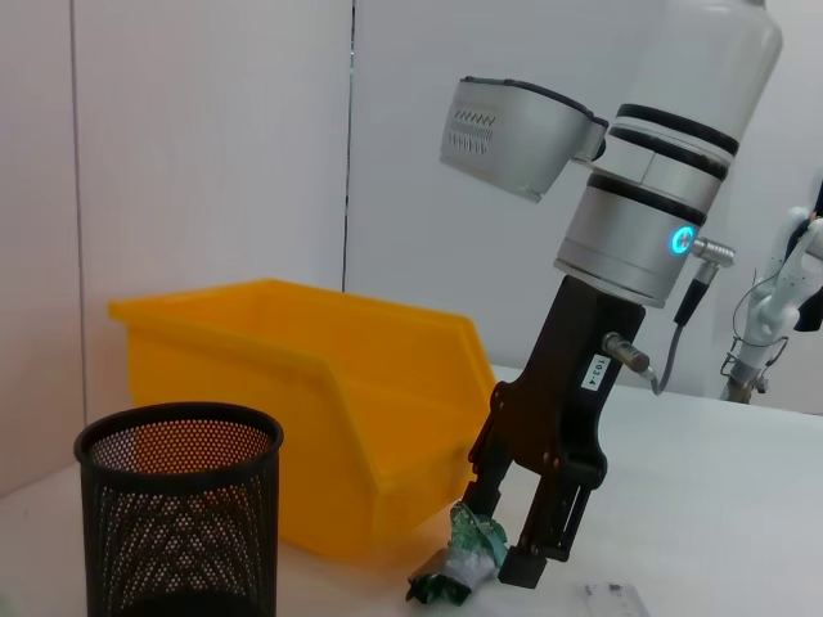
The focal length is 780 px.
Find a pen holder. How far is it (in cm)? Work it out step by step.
Pixel: (180, 513)
Endpoints: (82, 509), (278, 509)
Span in pixels = 278 − 82 = 196 px
Real span ≈ 7.5 cm
Depth = focal length × real span / span in pixels = 780 × 7.5 / 196 = 29.8 cm
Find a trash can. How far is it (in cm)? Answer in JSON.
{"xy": [309, 386], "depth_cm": 40.0}
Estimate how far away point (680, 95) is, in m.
0.317
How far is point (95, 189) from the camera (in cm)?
52.0
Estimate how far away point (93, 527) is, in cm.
30.5
